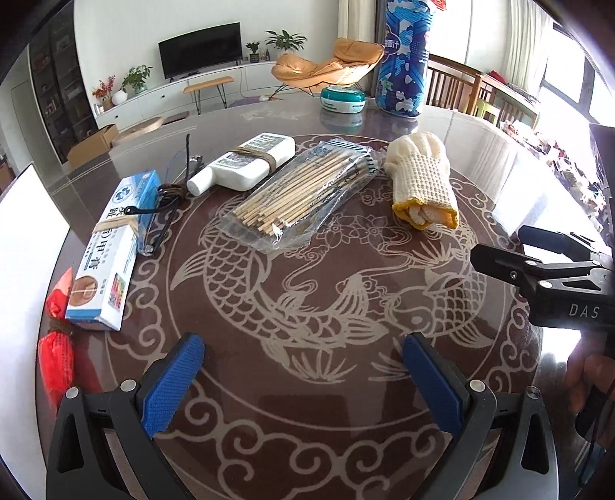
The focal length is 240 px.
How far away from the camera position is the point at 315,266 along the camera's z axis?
0.472ft

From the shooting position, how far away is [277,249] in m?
0.152

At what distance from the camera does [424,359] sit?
85mm

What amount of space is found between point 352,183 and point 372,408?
0.158m

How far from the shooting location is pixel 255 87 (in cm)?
195.5

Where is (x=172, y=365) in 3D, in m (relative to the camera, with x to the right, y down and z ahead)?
(-0.051, 0.039, 0.078)

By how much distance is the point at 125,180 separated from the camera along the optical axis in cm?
16.7

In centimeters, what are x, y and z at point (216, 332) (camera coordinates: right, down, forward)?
(-4.6, 3.5, 11.9)

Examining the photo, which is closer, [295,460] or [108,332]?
[295,460]

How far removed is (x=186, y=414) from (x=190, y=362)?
0.031m

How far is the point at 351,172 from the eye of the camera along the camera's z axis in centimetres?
17.4

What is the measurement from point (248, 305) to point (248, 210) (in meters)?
0.067

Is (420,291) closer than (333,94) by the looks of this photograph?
Yes

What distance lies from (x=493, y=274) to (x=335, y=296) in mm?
103

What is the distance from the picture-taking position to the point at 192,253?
0.151m

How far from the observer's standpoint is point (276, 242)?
15.4 centimetres

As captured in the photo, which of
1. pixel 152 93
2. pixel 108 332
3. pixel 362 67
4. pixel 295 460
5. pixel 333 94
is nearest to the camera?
pixel 295 460
